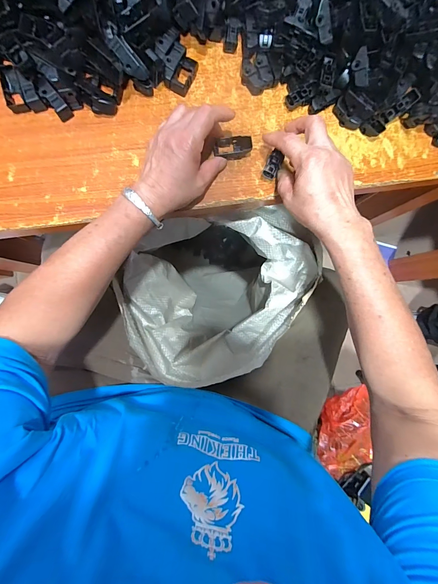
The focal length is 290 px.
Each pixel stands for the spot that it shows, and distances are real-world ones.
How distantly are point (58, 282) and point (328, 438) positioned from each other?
0.622 metres

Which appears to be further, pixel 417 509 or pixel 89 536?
pixel 417 509

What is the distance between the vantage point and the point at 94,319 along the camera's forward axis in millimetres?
450

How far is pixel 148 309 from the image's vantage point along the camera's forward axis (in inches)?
20.58

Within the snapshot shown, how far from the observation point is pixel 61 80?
0.335 metres

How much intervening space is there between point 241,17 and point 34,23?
0.844ft

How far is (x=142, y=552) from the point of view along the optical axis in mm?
207

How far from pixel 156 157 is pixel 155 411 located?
293 millimetres

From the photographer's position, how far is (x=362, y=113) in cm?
37.5

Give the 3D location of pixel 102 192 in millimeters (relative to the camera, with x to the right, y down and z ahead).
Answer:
(-153, -131, 375)

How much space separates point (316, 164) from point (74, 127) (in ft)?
1.021

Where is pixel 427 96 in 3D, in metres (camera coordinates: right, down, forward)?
(0.269, -0.251, 0.367)

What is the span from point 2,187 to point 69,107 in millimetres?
133

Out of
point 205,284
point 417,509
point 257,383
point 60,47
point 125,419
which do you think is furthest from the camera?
point 205,284

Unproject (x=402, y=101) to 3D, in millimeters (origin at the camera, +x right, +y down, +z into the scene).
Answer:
(244, -254, 380)

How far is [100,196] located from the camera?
37.5 cm

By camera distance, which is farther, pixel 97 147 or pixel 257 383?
pixel 257 383

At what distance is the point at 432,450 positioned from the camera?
25.7 cm

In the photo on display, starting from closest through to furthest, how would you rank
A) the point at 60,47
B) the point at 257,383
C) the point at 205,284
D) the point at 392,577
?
the point at 392,577
the point at 60,47
the point at 257,383
the point at 205,284

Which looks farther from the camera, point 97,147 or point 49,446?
point 97,147

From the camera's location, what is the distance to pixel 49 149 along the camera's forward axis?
368 millimetres

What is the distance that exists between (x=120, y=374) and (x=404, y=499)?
37.5cm

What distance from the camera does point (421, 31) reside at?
1.178ft
